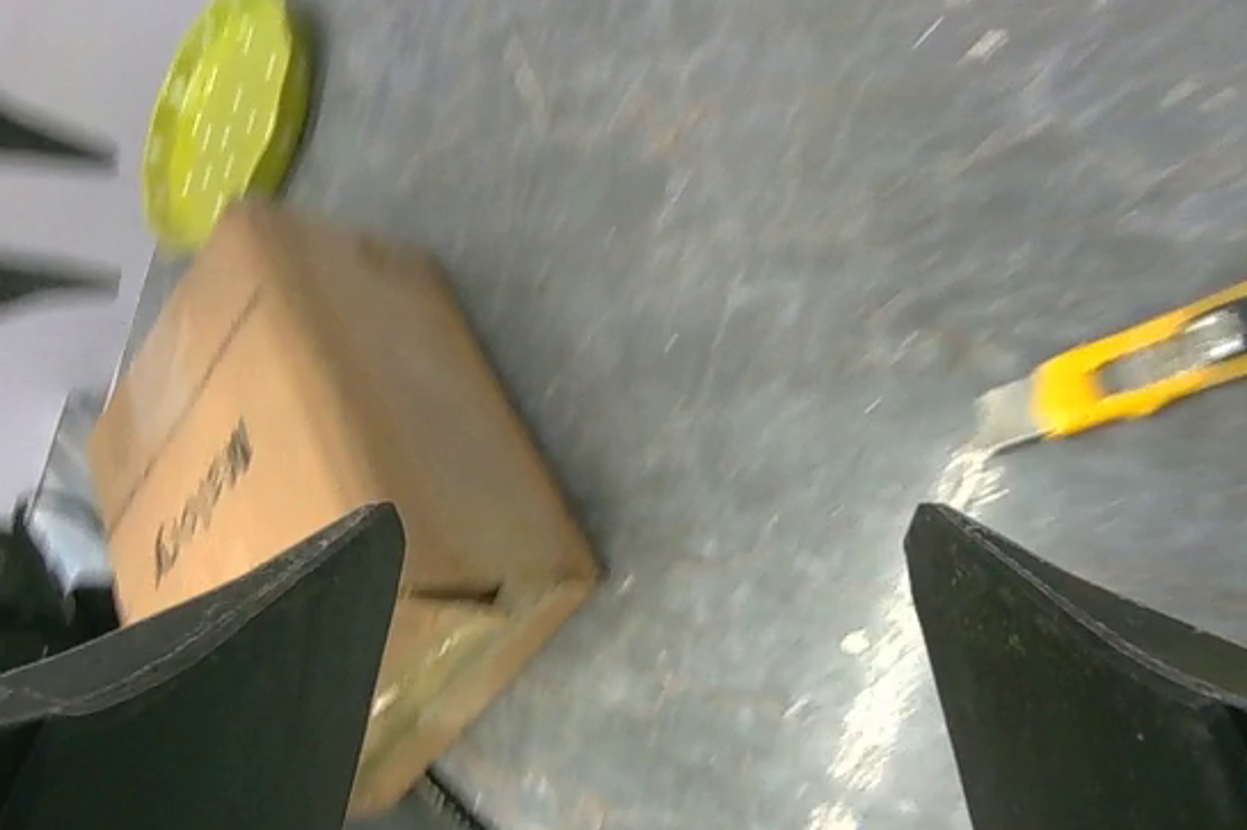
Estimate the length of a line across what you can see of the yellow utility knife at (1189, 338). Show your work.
Real size: about 2.3 cm
Edges: (1178, 308), (1209, 387)
Size in pixels = sqrt((1209 - 1178)^2 + (387 - 308)^2) = 85 px
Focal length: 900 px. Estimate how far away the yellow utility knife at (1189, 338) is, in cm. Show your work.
Distance = focal length * real size / size in pixels = 900 * 2.3 / 85 = 24.4 cm
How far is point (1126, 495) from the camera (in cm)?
25.3
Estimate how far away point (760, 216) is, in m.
0.35
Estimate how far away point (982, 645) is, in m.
0.12
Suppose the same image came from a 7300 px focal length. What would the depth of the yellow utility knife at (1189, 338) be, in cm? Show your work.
Distance = focal length * real size / size in pixels = 7300 * 2.3 / 85 = 197.5 cm
